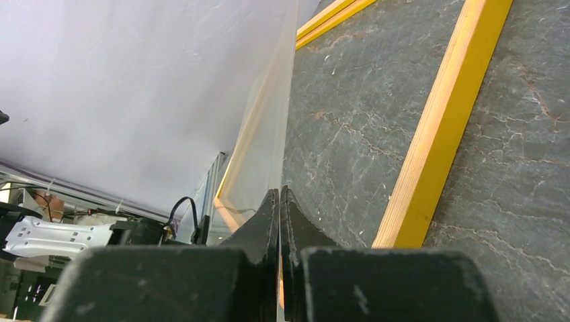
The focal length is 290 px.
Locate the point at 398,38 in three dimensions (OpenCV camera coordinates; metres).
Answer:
(0.102, -0.109, 0.255)

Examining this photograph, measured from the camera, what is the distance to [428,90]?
20.0 centimetres

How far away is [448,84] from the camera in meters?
0.161

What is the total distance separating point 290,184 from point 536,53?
237 mm

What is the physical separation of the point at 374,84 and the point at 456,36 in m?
0.095

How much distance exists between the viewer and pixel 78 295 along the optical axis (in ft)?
0.099

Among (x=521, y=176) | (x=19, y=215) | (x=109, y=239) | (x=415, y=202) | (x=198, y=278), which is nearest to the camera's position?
(x=198, y=278)

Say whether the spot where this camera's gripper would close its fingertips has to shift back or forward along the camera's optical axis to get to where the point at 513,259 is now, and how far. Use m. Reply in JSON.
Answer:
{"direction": "back", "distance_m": 0.029}

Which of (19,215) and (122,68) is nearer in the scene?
(19,215)

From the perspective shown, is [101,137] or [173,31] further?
[101,137]

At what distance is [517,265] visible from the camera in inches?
4.67

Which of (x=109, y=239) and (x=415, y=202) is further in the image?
(x=109, y=239)

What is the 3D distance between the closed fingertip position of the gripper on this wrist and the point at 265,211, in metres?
0.042

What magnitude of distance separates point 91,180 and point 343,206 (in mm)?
795

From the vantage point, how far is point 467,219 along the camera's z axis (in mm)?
143

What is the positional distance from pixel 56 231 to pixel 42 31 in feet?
1.278

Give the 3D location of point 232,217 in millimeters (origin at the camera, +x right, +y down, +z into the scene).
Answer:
(-81, 88, 459)

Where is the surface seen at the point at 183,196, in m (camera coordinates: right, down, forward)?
(-0.293, 0.100, 0.848)

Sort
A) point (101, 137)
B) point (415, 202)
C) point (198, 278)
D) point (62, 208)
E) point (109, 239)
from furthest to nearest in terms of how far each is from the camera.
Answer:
1. point (62, 208)
2. point (101, 137)
3. point (109, 239)
4. point (415, 202)
5. point (198, 278)

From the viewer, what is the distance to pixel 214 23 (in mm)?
581

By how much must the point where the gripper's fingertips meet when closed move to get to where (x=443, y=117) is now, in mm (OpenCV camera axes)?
(89, -41, 7)

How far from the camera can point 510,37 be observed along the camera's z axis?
0.161 meters

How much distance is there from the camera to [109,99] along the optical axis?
2.151 feet

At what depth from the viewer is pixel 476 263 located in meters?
0.132

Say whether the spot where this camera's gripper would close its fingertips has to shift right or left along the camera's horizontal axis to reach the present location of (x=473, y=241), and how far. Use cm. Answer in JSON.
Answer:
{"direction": "right", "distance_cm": 9.2}

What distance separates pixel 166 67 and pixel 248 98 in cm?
18.9

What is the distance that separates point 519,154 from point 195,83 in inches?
24.63
